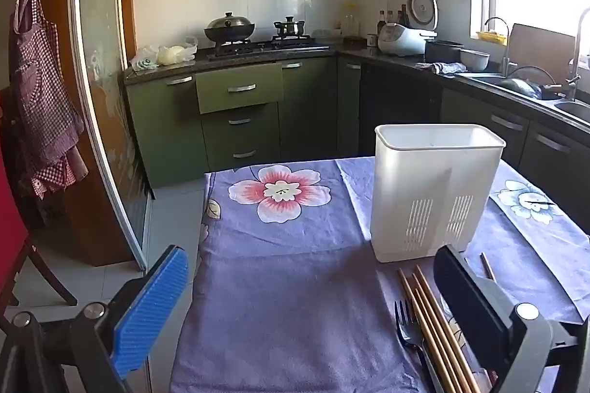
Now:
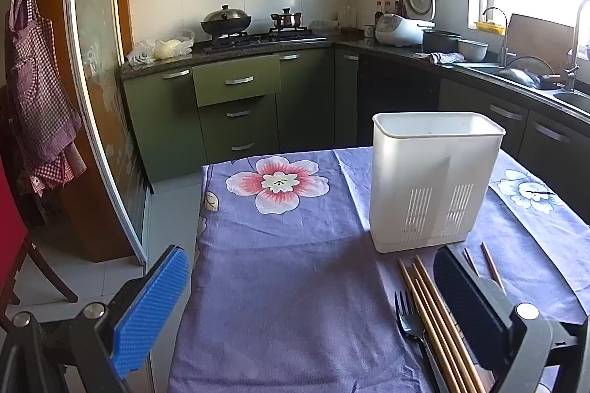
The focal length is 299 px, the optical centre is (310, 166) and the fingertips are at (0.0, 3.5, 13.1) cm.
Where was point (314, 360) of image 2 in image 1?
[314, 368]
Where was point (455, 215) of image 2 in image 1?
[455, 225]
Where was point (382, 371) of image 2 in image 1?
[381, 379]
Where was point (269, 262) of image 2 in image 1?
[271, 270]
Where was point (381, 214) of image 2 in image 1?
[382, 224]
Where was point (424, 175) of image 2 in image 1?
[425, 186]
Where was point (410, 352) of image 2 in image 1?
[409, 361]
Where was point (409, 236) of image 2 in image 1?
[409, 247]
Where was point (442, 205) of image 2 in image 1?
[442, 216]
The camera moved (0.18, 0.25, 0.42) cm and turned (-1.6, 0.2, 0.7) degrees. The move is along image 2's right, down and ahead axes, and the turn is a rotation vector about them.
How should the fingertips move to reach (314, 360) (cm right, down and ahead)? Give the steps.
In image 1: (314, 368)
Lens distortion: too large to triangulate
Estimated depth ≈ 22.9 cm
Right of the camera ≈ 0.3 cm
Down from the camera ≈ 17.7 cm
From the fingertips = (right, down, depth) − fingertips = (0.3, 17.7, 22.9) − (0.0, 3.5, 13.1) = (0.3, 14.2, 9.8) cm
Would closing now pinch that exact spot? no
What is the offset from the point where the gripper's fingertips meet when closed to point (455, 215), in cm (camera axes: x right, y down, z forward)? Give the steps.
In image 1: (455, 225)
Lens distortion: too large to triangulate
Estimated depth ≈ 32.2 cm
Right of the camera ≈ 17.2 cm
Down from the camera ≈ 5.8 cm
From the fingertips = (right, down, depth) − fingertips = (17.2, 5.8, 32.2) − (0.0, 3.5, 13.1) = (17.2, 2.3, 19.1) cm
Would closing now pinch that exact spot? no
